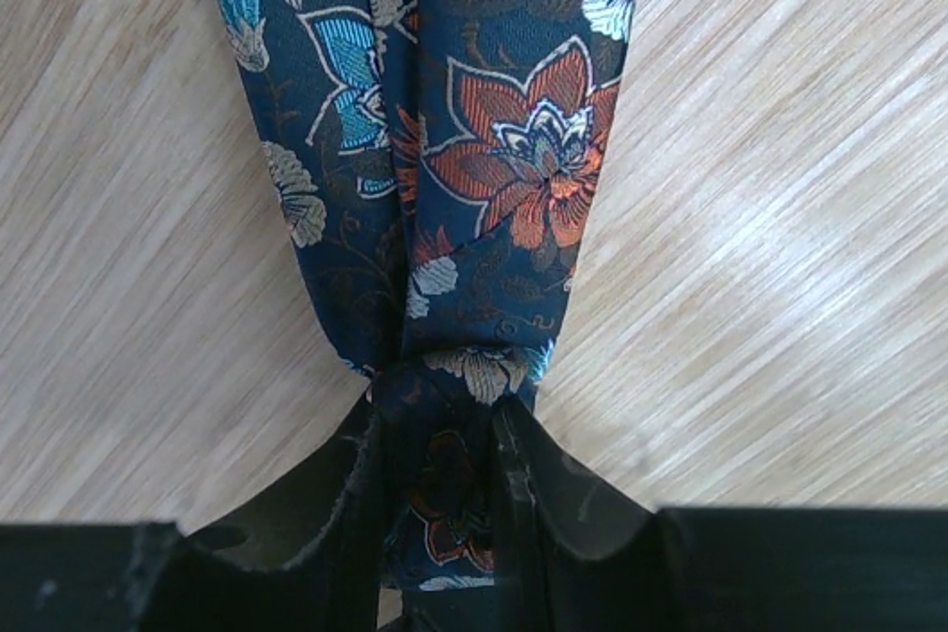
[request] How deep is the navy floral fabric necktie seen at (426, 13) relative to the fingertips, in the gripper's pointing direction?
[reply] The navy floral fabric necktie seen at (426, 13): 0.7 centimetres.
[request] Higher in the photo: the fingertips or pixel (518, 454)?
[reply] In the photo, the fingertips appear higher than pixel (518, 454).
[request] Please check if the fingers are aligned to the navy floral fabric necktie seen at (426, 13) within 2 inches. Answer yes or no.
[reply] no
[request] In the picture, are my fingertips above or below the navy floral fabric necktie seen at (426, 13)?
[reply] In the picture, the fingertips are below the navy floral fabric necktie seen at (426, 13).
